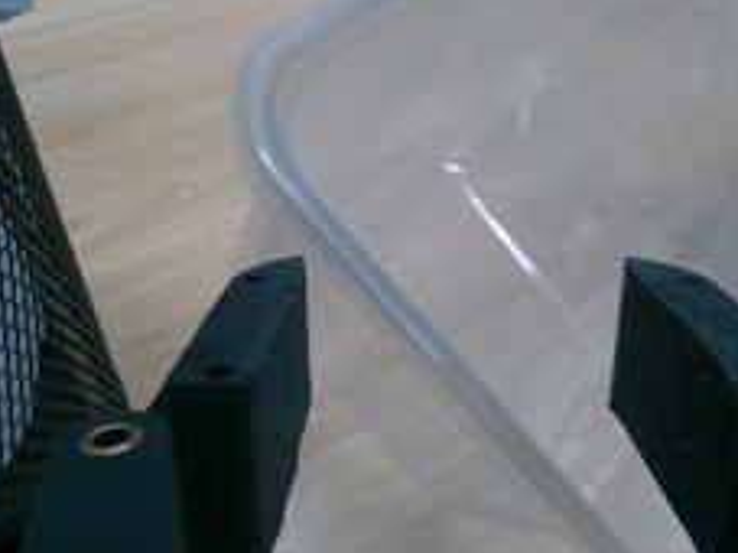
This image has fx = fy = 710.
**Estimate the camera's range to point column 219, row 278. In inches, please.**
Looks like 8.9 inches.

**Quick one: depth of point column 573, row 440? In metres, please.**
The camera is 0.176 metres from point column 573, row 440.

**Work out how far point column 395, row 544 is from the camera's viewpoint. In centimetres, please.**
It's 16.3 centimetres away.

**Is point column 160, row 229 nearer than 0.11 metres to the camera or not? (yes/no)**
No.

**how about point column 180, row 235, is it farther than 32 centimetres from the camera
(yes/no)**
No.

